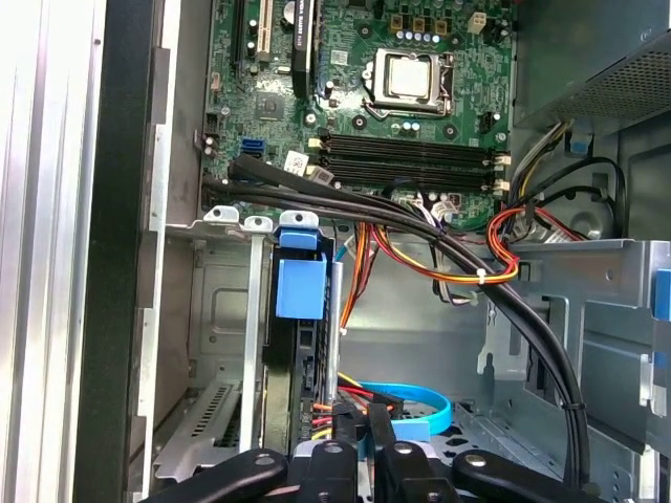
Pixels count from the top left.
- the disk at pixel (299, 362) observed depth: 189 mm.
- the spot at (416, 143) observed depth: 330 mm.
- the spot at (326, 112) observed depth: 329 mm.
- the spot at (568, 275) observed depth: 258 mm.
- the spot at (279, 330) observed depth: 188 mm.
- the spot at (325, 301) observed depth: 193 mm.
- direct distance the spot at (279, 330)–the disk at pixel (299, 362): 17 mm.
